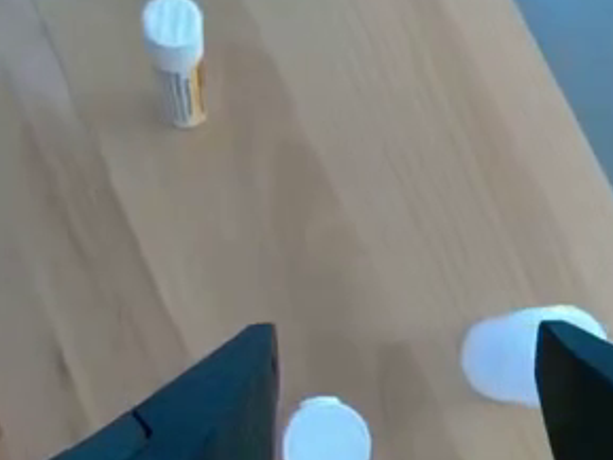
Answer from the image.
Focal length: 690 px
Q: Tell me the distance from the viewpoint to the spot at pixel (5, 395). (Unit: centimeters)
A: 39.2 centimeters
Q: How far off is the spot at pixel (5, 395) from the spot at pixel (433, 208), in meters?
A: 0.264 meters
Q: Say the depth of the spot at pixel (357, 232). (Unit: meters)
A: 0.281 meters
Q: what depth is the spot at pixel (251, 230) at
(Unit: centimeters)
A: 27.6 centimeters
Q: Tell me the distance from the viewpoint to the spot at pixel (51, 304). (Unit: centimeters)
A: 40.5 centimeters
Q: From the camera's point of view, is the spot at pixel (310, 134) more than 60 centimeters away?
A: no
